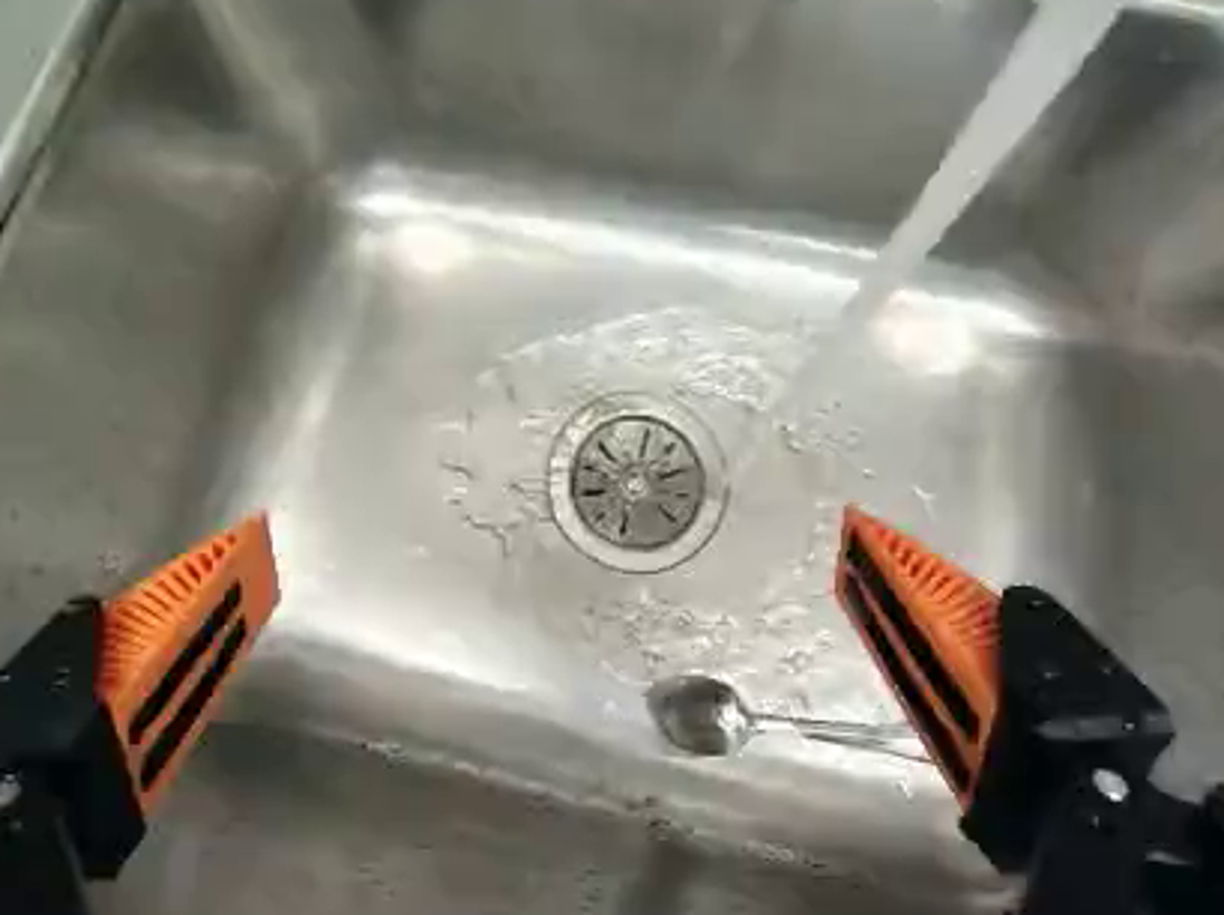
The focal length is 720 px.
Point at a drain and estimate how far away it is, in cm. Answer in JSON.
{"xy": [632, 464], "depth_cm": 45.8}
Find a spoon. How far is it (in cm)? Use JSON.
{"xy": [707, 719], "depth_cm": 41.3}
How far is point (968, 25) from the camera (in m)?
0.312
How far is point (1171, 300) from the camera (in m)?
0.365
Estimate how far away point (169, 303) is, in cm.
36.4
